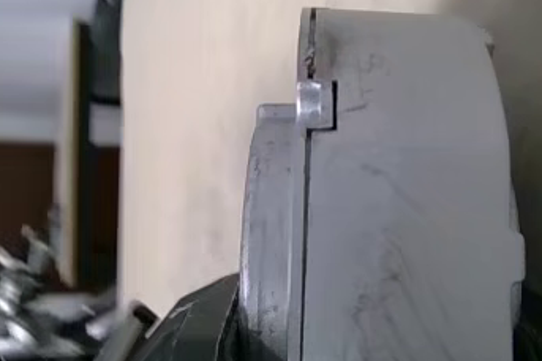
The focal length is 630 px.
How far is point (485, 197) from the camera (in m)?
0.071
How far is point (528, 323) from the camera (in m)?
0.076
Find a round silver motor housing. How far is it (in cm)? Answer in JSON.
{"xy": [383, 250], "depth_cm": 7.1}
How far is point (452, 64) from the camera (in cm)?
8.0
